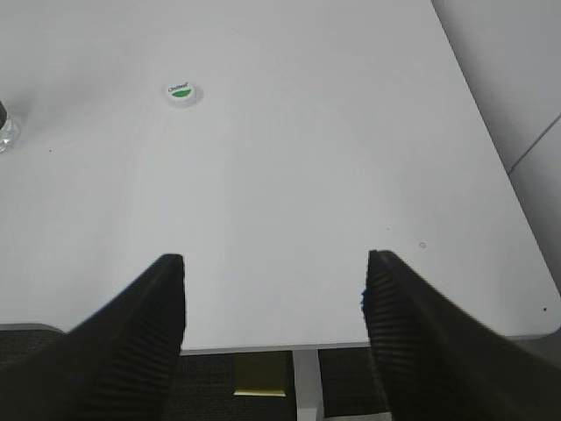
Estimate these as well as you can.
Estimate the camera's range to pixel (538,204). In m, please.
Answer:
0.434 metres
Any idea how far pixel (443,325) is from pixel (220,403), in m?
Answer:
0.965 metres
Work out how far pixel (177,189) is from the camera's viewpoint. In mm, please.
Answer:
412 millimetres
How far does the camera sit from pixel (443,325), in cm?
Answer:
8.1 centimetres
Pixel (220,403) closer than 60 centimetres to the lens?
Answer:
no
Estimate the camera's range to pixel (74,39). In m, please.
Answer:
0.524 metres
